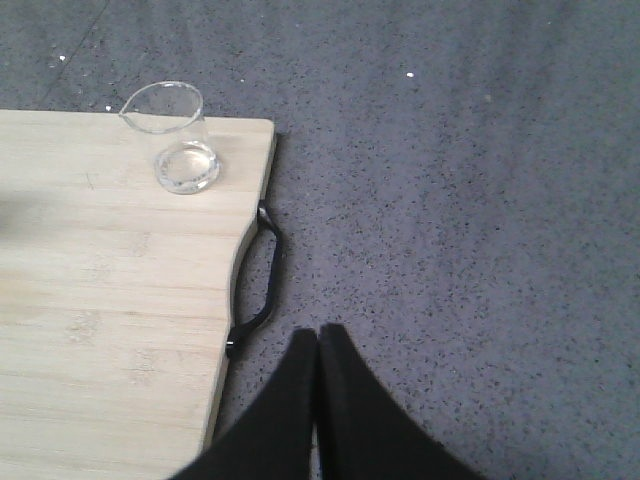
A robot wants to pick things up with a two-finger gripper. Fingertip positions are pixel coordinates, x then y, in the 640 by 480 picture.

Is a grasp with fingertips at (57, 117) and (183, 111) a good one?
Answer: No

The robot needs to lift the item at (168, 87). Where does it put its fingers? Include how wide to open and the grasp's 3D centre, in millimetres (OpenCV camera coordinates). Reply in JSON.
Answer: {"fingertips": [[117, 154], [225, 124]], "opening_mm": 74, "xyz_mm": [-102, -61, 331]}

